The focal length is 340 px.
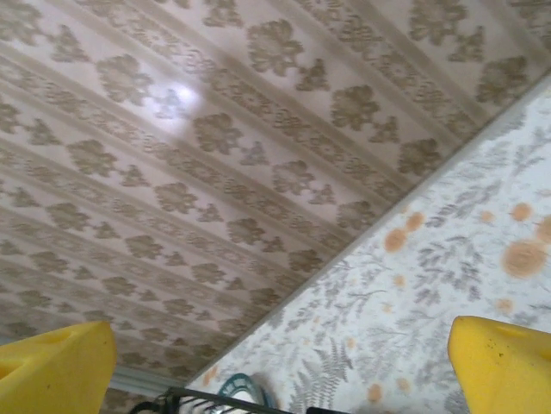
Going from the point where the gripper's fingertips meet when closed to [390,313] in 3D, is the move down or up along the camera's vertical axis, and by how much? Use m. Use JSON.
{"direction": "down", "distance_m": 0.110}

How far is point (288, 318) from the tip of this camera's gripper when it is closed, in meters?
0.589

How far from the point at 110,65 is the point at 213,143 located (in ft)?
0.530

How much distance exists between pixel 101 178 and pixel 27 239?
221 mm

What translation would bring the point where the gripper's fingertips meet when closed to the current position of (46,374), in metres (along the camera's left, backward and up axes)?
(0.049, 0.025, 0.001)

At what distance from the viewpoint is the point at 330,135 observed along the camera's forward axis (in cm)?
48.9

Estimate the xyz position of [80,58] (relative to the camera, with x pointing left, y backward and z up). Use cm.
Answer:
(24.5, -41.1, 18.4)

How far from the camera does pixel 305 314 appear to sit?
0.614 m

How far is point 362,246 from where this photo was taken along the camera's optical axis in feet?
1.855

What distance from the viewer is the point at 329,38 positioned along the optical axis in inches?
15.95

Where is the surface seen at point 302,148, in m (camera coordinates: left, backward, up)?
(-0.037, -0.502, 0.086)

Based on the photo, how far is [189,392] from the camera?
0.966 feet

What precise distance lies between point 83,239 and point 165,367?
508mm

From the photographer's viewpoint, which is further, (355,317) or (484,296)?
(355,317)

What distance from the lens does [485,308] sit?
0.354 metres

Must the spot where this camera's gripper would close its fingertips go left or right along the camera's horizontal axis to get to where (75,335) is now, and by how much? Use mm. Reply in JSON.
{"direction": "left", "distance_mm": 50}

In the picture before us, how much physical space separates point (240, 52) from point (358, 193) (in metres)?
0.285

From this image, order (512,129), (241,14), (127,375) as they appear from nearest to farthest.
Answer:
1. (241,14)
2. (512,129)
3. (127,375)

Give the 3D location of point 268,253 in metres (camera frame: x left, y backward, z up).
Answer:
(0.019, -0.643, -0.088)

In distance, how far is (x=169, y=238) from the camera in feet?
2.014

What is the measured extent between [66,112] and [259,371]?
555 millimetres

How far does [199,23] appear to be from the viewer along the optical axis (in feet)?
1.284

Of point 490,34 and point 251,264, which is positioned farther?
point 251,264

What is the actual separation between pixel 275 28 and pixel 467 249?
1.149 ft

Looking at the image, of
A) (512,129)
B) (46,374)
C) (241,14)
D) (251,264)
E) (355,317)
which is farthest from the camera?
(251,264)

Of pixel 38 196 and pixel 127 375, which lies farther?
pixel 127 375

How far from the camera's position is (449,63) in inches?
16.82
